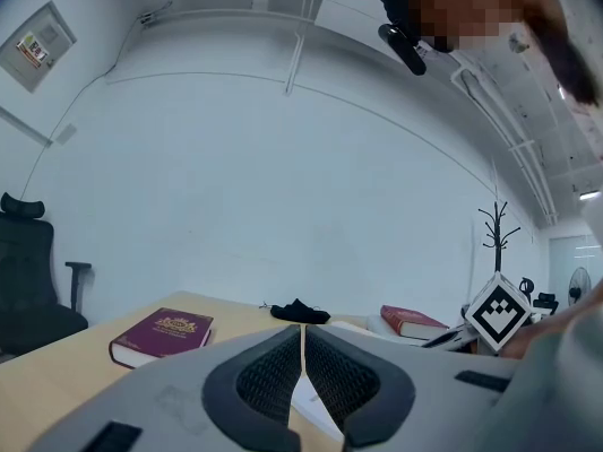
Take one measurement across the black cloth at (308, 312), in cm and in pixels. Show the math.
Actual size ≈ 25.6 cm
Edges: (272, 306), (329, 316)
Size in the image = √((329 - 272)² + (316 - 306)²) = 58 px
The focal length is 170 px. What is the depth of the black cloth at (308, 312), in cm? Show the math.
Depth = focal length × actual size / size in the image = 170 × 25.6 / 58 = 75.0 cm
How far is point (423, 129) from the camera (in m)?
1.11
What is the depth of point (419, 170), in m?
1.04
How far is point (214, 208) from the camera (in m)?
0.76
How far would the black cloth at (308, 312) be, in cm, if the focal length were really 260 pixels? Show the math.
Depth = focal length × actual size / size in the image = 260 × 25.6 / 58 = 114.8 cm
